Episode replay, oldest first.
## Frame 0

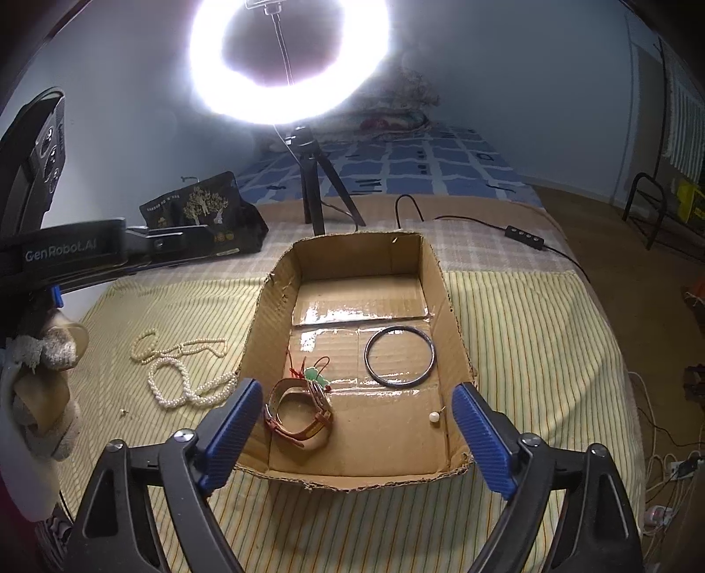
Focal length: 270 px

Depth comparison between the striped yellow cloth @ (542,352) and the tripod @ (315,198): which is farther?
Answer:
tripod
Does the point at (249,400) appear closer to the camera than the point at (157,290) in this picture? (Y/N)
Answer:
Y
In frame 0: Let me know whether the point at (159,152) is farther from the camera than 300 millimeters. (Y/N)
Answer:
Y
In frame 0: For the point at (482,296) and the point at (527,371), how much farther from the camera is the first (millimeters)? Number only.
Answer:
76
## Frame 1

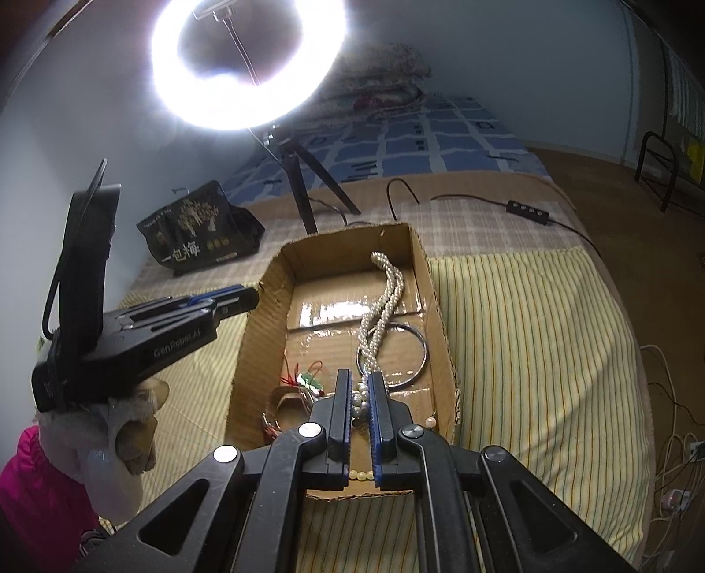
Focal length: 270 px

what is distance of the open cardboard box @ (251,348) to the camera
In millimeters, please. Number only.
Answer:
247
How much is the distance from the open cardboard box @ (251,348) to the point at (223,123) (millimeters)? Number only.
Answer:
297
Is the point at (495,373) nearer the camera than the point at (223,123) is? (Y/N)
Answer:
Y
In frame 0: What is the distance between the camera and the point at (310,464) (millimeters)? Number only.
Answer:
197
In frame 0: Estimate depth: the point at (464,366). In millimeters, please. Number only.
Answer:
188
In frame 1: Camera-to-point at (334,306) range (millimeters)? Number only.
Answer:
311
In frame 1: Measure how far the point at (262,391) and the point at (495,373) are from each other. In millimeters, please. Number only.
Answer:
220
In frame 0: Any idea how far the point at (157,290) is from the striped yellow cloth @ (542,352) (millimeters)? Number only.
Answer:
586
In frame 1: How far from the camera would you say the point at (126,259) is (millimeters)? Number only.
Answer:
517
